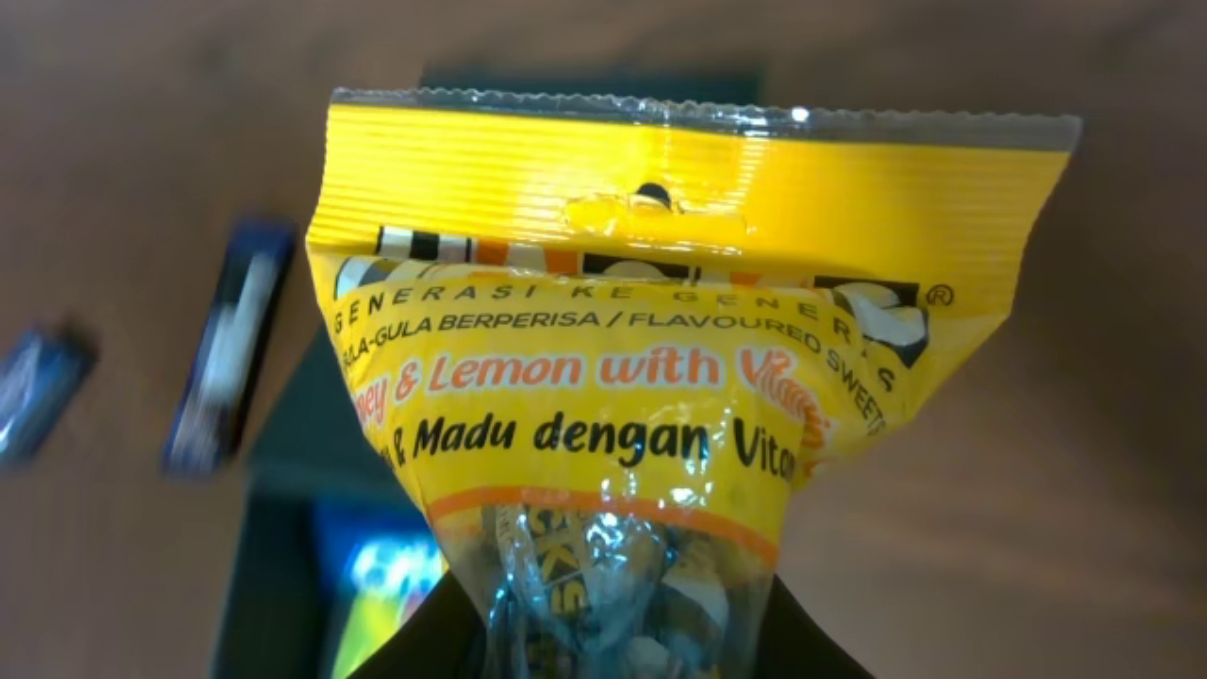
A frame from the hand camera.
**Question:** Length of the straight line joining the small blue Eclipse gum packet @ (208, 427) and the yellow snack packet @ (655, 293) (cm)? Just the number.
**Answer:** 33.4

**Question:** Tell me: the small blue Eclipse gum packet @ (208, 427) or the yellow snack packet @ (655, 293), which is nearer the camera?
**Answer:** yellow snack packet

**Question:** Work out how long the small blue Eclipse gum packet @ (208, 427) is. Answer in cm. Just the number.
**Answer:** 15.1

